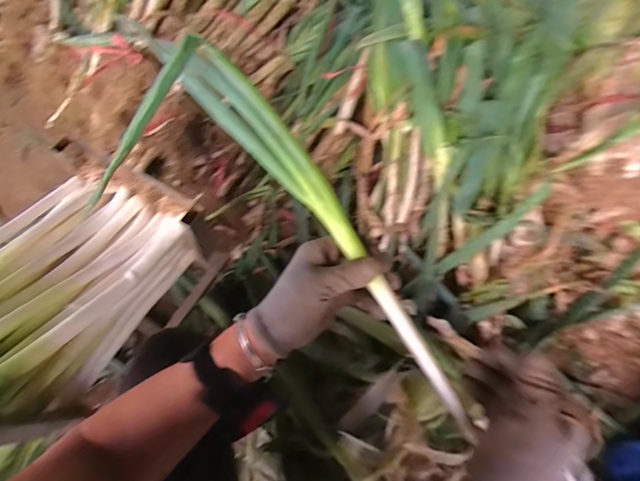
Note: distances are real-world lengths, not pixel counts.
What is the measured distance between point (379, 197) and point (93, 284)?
0.547 meters

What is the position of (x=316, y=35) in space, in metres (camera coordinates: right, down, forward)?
(-0.008, -0.512, 0.864)

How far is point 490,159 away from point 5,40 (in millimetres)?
1419

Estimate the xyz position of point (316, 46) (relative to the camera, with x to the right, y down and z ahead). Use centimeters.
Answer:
(-1.0, -48.4, 86.3)

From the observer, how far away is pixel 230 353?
0.325 metres

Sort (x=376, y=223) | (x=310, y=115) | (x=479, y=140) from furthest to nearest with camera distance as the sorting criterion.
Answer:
(x=310, y=115)
(x=376, y=223)
(x=479, y=140)

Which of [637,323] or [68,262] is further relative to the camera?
[637,323]

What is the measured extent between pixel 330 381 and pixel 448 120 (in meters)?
0.516

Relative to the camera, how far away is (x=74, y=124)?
3.390 ft

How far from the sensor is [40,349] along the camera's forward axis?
450 millimetres

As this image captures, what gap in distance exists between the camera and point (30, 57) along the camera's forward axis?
3.213 ft

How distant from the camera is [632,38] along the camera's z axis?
644 mm

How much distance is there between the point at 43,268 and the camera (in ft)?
1.765

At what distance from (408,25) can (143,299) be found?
703mm

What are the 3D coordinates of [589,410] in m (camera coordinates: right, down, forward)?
(0.518, 0.326, 0.726)

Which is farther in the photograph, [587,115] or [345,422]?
[587,115]

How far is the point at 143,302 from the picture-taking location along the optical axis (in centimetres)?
61.9

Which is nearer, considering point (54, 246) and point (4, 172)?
point (54, 246)

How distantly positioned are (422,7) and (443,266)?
49.7 centimetres

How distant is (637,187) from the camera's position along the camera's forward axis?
0.623 metres

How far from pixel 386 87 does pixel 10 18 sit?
47.63 inches

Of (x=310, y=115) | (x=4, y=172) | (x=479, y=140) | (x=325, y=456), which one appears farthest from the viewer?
(x=4, y=172)

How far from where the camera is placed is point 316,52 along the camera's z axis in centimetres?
86.3
